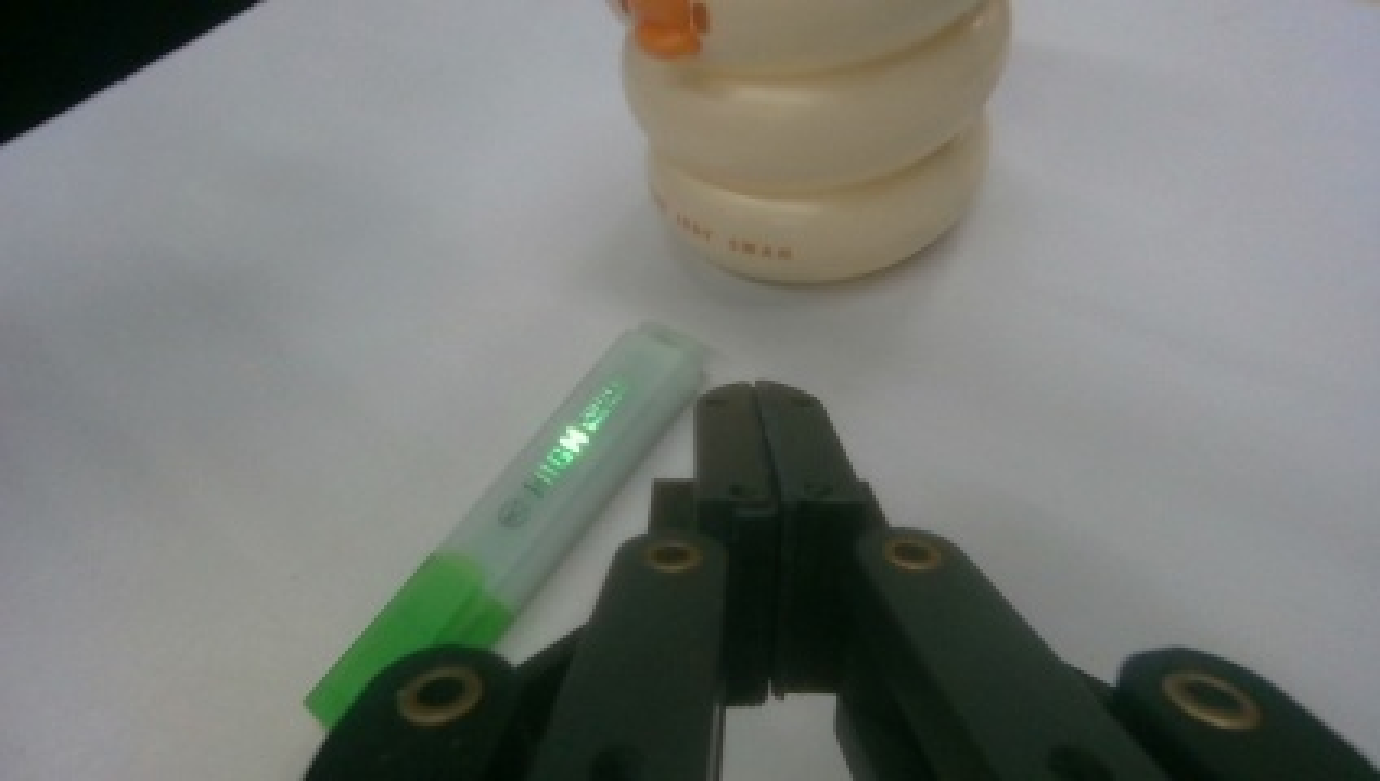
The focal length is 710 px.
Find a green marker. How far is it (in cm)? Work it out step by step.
Location: (457, 603)
Edges: (477, 505), (553, 572)
Size in pixels = √((553 − 477)² + (572 − 505)²) = 101 px
True size ≈ 2.3 cm
Depth = focal length × true size / size in pixels = 710 × 2.3 / 101 = 16.2 cm
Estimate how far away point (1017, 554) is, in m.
0.15
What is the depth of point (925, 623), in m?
0.06
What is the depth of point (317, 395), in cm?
21.3
